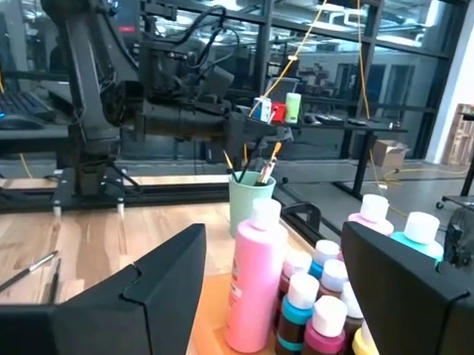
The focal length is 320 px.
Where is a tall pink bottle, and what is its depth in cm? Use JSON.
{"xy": [258, 278], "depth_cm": 30.6}
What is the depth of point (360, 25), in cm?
416.6
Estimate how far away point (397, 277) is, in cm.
7.3
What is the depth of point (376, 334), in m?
0.084
